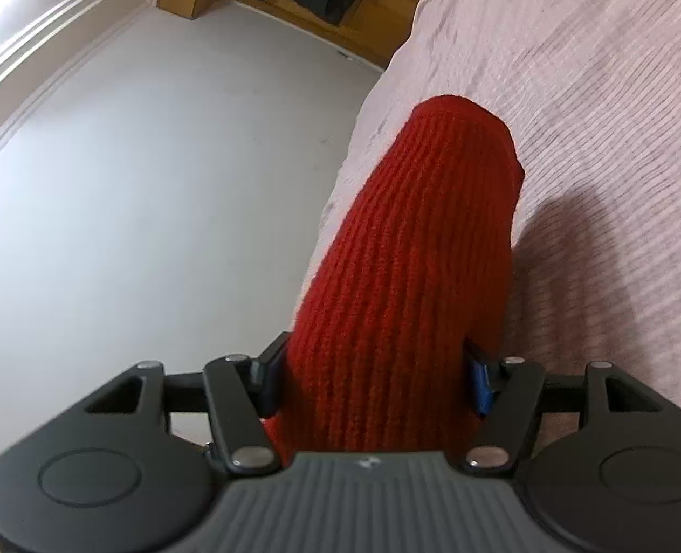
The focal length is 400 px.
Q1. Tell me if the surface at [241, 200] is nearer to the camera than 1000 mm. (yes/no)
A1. no

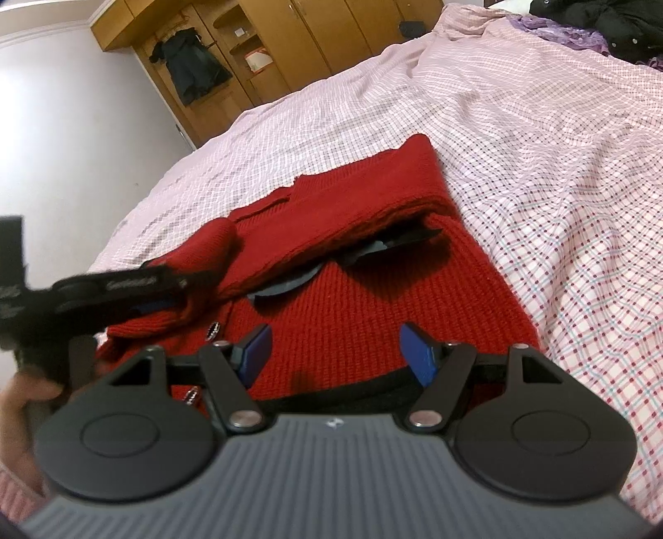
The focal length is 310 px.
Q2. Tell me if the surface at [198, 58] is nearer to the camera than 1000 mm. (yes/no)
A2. no

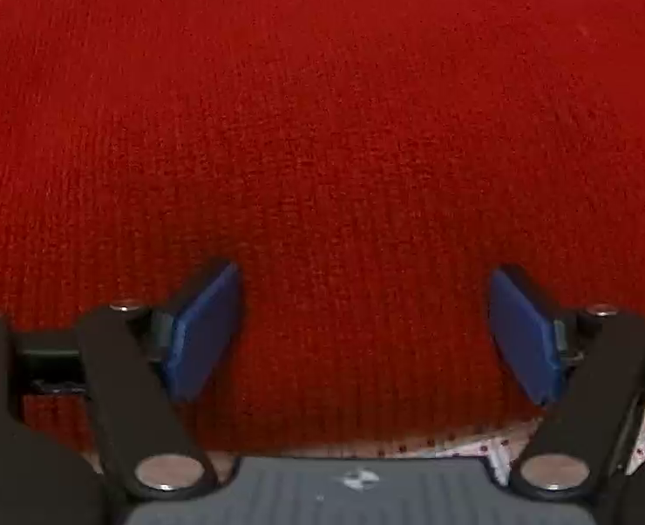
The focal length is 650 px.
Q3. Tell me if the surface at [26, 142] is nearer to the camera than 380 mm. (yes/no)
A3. yes

